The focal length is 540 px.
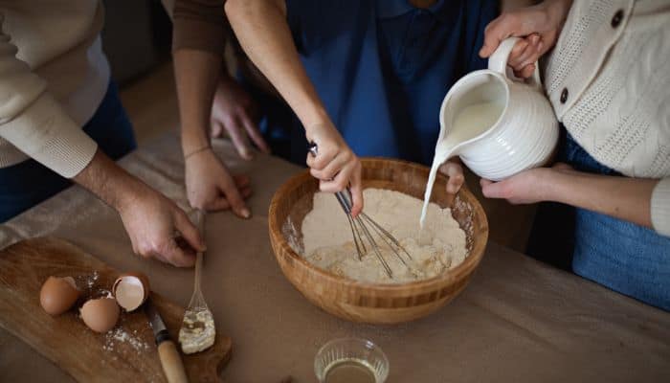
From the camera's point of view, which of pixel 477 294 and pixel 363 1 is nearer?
pixel 477 294

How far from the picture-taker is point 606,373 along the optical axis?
34.2 inches

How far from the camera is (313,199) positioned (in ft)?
3.58

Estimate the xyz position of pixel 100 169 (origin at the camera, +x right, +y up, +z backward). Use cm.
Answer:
(-46, 4, -105)

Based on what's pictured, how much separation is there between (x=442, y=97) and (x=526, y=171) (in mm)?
408

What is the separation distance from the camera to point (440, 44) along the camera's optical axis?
4.14 feet

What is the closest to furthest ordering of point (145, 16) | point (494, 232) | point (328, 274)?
point (328, 274) < point (494, 232) < point (145, 16)

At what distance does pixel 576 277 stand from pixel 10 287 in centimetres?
105

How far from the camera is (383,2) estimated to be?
1.19m

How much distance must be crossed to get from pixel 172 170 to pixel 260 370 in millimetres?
630

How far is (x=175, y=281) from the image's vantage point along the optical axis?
3.36 ft

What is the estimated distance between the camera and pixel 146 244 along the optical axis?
3.39 ft

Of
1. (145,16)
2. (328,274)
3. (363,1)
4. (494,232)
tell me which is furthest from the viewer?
(145,16)

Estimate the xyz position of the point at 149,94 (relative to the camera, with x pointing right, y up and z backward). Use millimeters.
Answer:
(-1094, 574, -3174)

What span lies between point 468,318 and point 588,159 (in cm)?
38

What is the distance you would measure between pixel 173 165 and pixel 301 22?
47cm

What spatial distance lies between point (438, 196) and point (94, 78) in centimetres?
88

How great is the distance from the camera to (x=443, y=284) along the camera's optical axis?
82 centimetres

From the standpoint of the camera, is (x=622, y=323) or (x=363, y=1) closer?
(x=622, y=323)

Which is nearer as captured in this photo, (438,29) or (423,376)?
(423,376)

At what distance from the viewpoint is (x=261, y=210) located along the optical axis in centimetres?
121

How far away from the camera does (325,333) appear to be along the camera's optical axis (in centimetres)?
92

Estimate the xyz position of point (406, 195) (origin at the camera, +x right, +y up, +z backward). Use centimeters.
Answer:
(15, -1, -111)
